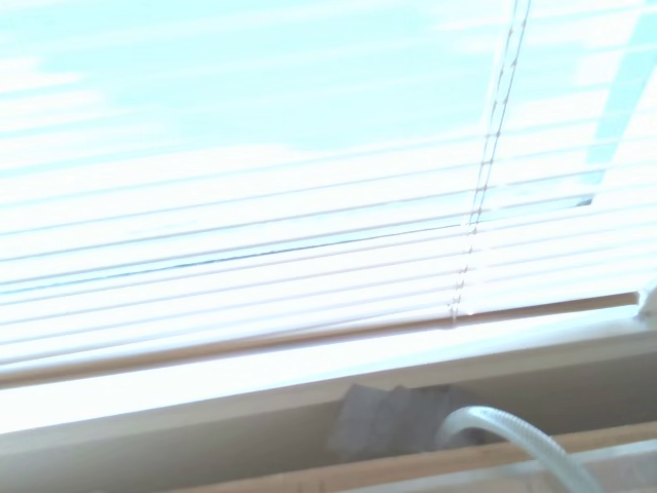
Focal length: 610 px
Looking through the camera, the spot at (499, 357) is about 0.52 m away.
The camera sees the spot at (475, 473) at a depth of 0.36 m.
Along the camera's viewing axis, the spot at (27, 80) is 0.35 m out.
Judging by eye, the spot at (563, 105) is 0.43 m from the camera.
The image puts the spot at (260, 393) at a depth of 0.50 m.
